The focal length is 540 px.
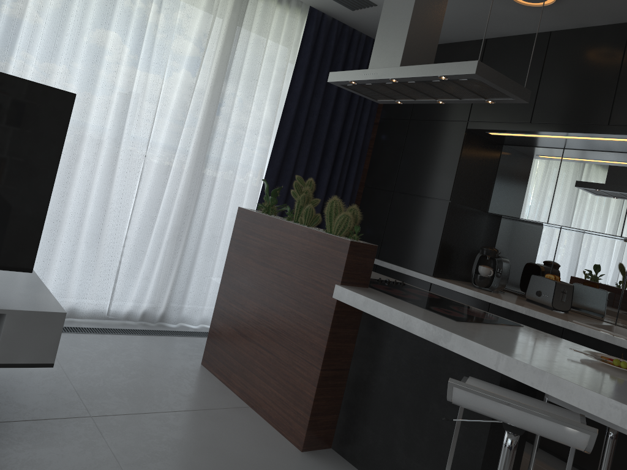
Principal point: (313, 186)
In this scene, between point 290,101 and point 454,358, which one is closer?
point 454,358

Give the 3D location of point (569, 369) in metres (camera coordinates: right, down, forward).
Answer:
(0.82, 0.59, 1.73)

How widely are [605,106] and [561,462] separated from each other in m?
2.04

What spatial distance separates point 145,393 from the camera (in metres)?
2.63

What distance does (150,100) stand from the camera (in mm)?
3588

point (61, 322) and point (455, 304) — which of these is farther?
point (455, 304)

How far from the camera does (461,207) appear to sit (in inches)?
158

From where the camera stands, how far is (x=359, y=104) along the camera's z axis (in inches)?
182

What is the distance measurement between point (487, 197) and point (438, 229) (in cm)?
55

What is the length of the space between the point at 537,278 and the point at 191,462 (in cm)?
256

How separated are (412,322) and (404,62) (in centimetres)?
146

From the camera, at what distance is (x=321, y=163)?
448 cm

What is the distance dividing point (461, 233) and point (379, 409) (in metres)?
2.00

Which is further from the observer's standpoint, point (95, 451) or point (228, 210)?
point (228, 210)

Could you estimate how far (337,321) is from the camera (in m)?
2.44

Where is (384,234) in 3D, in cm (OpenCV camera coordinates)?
(58, 39, 436)

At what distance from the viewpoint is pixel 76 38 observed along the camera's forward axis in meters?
3.26

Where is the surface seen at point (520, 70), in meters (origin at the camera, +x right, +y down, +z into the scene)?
(1.41, -0.79, 3.69)

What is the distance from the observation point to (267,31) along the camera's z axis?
4.00 meters

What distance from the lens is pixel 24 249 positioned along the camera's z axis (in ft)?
6.66

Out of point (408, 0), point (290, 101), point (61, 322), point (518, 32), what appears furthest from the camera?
point (290, 101)

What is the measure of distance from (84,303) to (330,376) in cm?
186

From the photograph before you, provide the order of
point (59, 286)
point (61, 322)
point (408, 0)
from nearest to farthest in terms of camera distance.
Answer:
point (61, 322)
point (408, 0)
point (59, 286)
